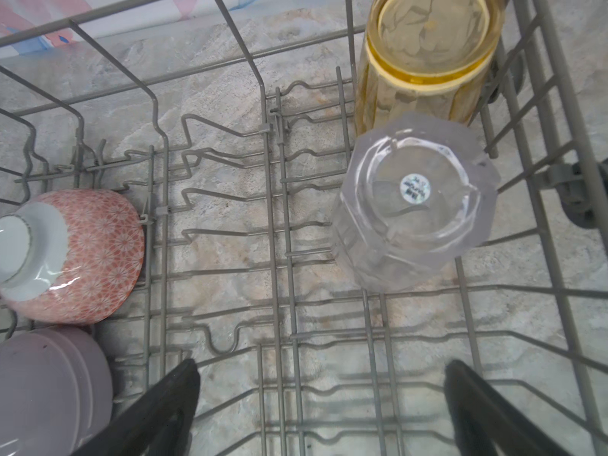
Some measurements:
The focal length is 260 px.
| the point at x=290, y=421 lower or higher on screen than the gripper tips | lower |
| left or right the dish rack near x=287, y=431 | left |
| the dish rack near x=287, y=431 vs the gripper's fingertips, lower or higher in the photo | lower |
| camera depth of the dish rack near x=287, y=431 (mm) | 193 |
